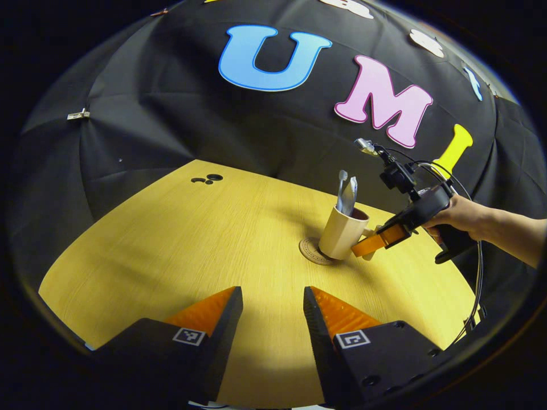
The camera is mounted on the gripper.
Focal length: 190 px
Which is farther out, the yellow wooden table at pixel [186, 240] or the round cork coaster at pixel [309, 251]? The round cork coaster.
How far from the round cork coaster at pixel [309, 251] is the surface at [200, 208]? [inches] 10.3 inches.
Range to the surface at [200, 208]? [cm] 39.4 centimetres.
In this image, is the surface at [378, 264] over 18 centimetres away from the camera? Yes.
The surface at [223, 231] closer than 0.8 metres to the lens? Yes.
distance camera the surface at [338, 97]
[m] 0.458 metres.
